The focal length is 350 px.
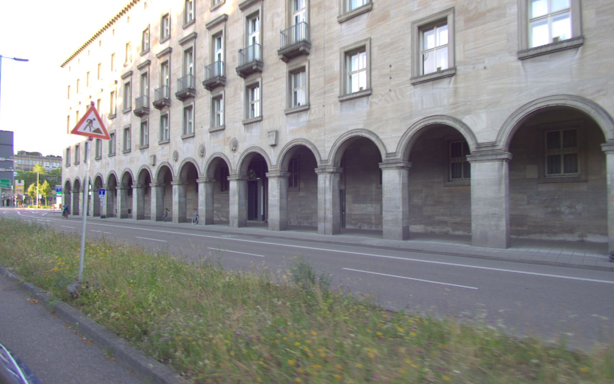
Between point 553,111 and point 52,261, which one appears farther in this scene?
point 553,111

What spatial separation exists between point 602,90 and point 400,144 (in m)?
6.48

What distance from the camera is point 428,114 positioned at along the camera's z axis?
14.3 metres

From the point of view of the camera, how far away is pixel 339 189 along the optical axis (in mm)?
17662

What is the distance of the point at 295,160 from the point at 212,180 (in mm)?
6215

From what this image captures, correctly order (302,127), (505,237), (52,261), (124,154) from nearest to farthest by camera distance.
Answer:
(52,261)
(505,237)
(302,127)
(124,154)

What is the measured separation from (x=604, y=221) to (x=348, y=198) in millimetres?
11226

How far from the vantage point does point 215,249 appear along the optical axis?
12.3 metres

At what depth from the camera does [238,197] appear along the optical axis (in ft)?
71.8

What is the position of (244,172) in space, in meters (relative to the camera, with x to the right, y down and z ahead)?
(-4.02, -1.25, 22.23)

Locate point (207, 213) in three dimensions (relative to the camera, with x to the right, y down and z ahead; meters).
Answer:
(-7.00, 1.48, 24.25)

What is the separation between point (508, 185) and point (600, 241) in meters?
4.50

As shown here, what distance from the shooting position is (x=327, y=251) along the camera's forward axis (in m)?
12.5

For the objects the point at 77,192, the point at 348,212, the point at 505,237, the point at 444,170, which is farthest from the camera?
the point at 77,192

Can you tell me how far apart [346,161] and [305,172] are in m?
3.23

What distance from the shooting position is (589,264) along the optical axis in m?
9.75

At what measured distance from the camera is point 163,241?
15116 mm

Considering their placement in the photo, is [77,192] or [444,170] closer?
[444,170]

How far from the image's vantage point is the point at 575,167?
14.3 m

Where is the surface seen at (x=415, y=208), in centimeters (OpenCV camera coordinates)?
(553, 81, 1812)

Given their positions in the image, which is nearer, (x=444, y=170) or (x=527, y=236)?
(x=527, y=236)

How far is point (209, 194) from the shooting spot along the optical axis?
24.4m

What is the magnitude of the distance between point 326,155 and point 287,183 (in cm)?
353
